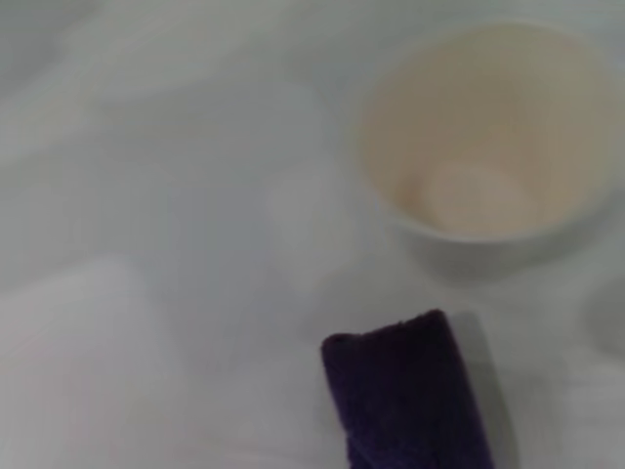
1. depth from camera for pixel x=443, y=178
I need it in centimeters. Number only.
26.1
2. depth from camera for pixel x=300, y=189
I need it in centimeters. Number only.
28.1
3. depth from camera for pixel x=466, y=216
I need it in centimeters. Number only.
25.3
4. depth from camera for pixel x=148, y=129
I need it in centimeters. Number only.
31.5
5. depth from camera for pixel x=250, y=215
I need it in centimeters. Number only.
28.1
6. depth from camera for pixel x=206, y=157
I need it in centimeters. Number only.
30.0
